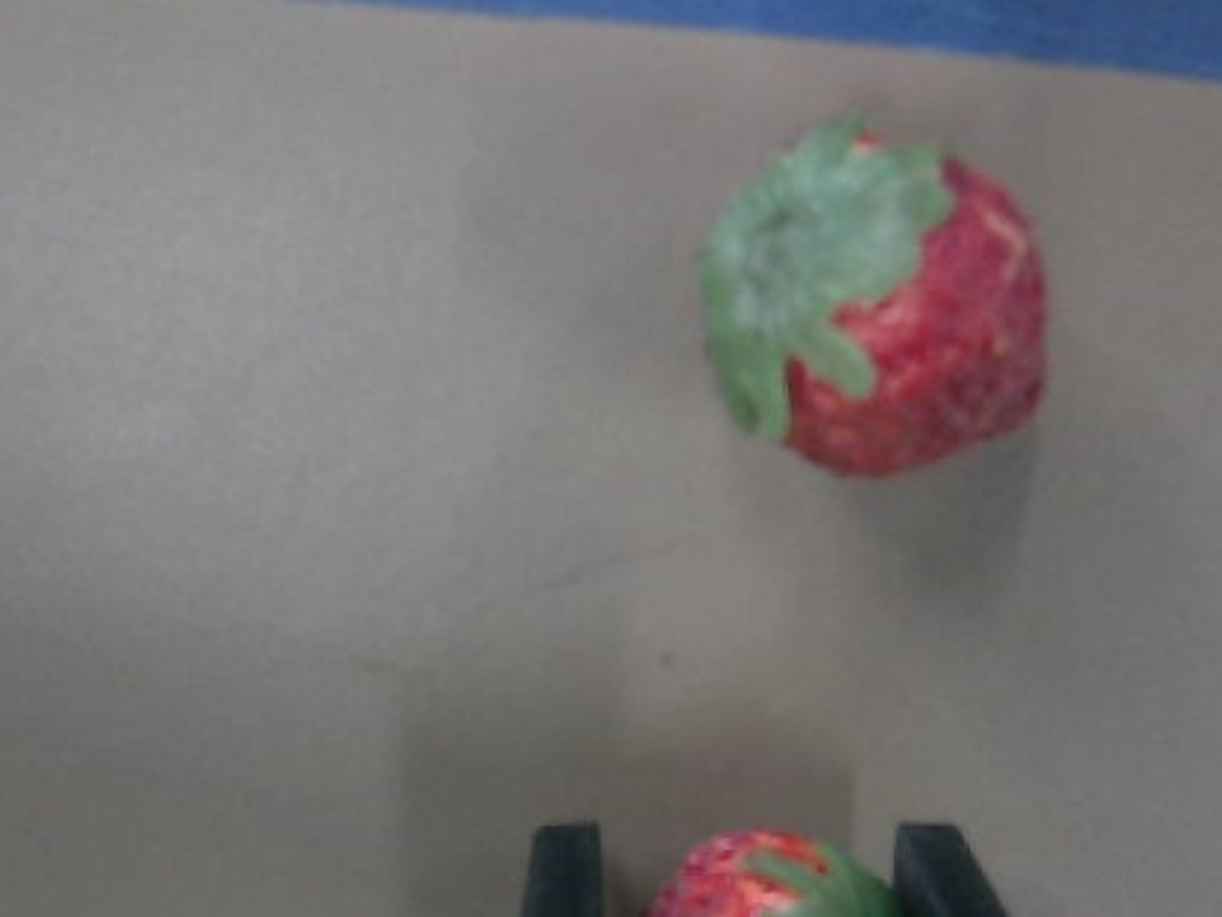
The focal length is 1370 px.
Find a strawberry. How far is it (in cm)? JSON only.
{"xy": [874, 285], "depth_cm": 11.3}
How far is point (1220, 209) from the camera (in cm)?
14.3
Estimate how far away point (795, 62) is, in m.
0.137
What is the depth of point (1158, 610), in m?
0.153
